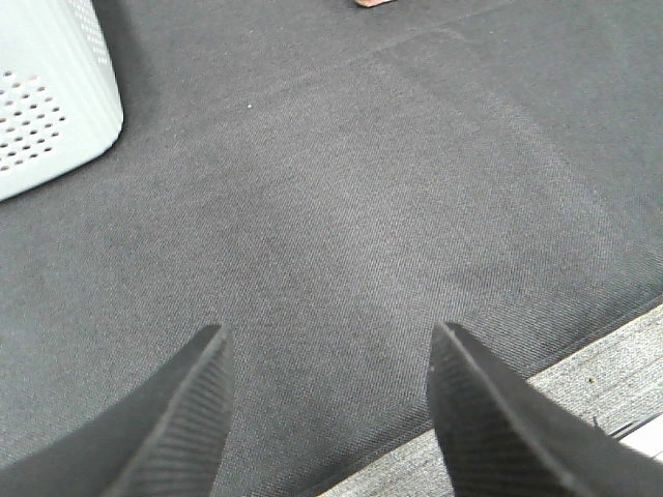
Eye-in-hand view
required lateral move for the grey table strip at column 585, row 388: right
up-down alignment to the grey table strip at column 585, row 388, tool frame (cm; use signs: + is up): -13.7
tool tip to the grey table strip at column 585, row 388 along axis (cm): 16.1
